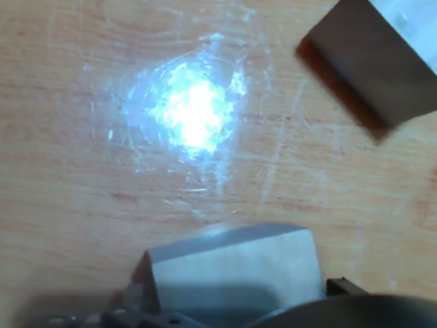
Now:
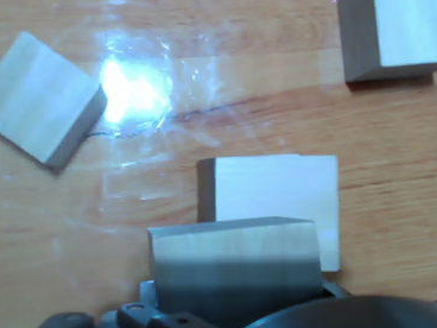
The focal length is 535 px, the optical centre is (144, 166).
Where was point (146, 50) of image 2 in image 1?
out of view
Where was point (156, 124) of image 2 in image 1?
out of view
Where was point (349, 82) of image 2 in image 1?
out of view
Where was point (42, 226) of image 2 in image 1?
[340, 209]
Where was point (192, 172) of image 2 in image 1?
out of view
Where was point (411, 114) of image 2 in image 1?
out of view
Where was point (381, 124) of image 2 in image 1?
out of view
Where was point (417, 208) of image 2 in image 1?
out of view
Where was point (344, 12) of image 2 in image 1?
out of view
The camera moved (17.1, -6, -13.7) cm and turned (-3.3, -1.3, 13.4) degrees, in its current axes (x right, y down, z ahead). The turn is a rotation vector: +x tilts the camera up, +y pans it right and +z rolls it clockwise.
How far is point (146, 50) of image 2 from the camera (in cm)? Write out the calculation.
Same point in image 1: out of view, so can't triangulate
Depth by eye: about 38.7 cm
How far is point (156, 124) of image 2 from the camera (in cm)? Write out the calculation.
Same point in image 1: out of view, so can't triangulate
Depth by eye: about 38.6 cm
